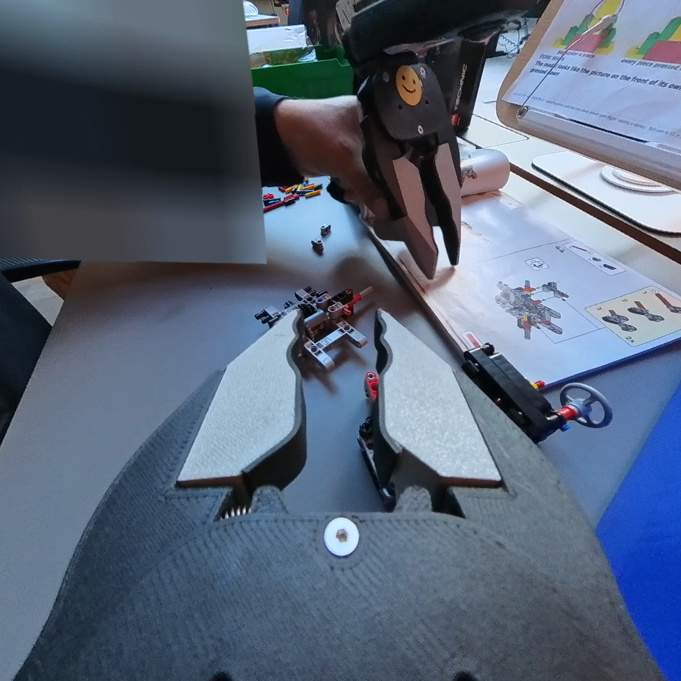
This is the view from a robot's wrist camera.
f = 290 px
> What's the z-distance of point (328,404) from the camera in cm?
20.1
> What's the z-distance of point (676,444) from the camera in cm?
16.6
> What's the z-distance of point (637,412) from the camera in cm?
18.4
> What's the z-distance of point (637,310) from the camera in cm?
23.2
> What's the z-distance of point (30,621) from the camera in cm?
13.8
> What's the z-distance of point (662,262) from the camera in cm?
27.4
> Quick check: how far is point (676,444) from point (637,310) in cm?
11.7
